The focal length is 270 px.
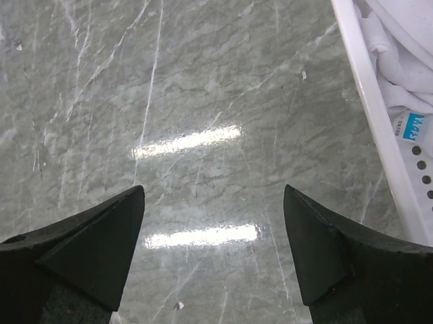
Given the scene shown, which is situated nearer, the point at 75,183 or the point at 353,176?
the point at 353,176

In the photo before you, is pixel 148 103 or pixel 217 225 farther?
pixel 148 103

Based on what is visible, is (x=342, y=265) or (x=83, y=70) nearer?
(x=342, y=265)

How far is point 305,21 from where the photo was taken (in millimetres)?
233

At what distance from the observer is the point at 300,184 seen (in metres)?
0.24

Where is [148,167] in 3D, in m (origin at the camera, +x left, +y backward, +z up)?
(0.079, -0.289, -0.008)

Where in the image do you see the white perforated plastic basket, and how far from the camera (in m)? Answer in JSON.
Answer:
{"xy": [367, 94], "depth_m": 0.141}

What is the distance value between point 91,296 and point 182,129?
0.20 meters

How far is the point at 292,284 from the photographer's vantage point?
0.801ft

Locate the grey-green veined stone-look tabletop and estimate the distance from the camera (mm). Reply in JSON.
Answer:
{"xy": [203, 81], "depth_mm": 266}

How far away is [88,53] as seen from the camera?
31.0 centimetres

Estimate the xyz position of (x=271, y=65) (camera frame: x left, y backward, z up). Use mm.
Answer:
(-45, -244, 88)

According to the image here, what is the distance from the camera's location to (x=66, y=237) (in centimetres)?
7.8

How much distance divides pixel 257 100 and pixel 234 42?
61 mm

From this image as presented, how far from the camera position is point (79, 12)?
0.31 meters

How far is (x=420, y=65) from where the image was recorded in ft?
0.58

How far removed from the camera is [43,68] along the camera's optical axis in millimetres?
334

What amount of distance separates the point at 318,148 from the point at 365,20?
105mm

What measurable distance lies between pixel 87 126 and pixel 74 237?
0.885 feet
